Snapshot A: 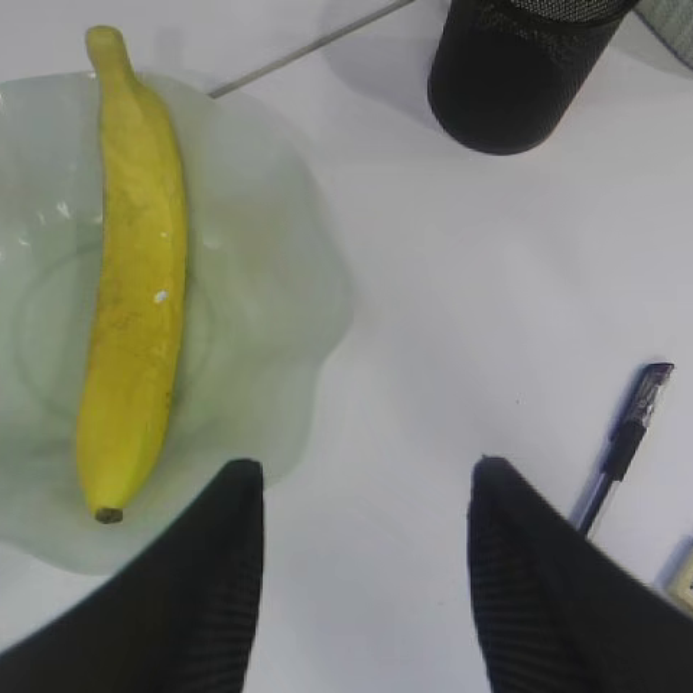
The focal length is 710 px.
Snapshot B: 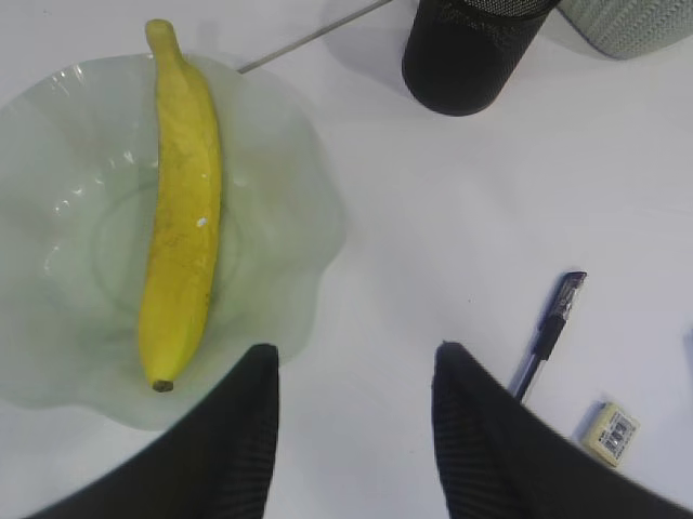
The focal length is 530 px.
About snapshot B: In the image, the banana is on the left.
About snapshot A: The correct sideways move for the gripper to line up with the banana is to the left.
